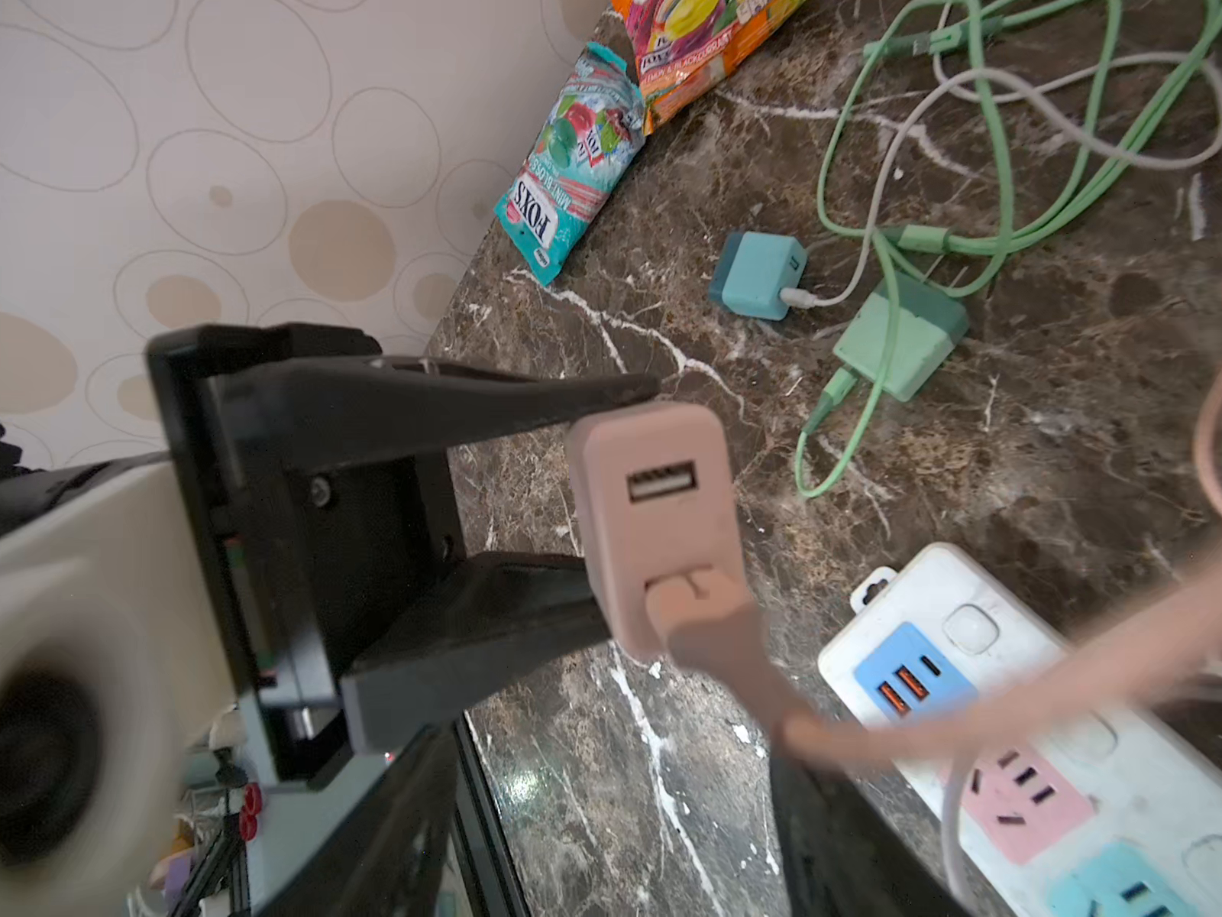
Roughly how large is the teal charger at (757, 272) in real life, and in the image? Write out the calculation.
Actual size ≈ 4.8 cm
Edge pixels: (719, 259), (796, 286)
Size in pixels = √((796 − 719)² + (286 − 259)²) = 82 px
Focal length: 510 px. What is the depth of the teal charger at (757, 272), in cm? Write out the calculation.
Distance from the camera = focal length × actual size / size in pixels = 510 × 4.8 / 82 = 29.9 cm
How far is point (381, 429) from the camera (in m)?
0.10
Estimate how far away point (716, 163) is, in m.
0.36
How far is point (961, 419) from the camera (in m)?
0.24
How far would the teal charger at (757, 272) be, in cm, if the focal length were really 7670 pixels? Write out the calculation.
Distance from the camera = focal length × actual size / size in pixels = 7670 × 4.8 / 82 = 449.0 cm
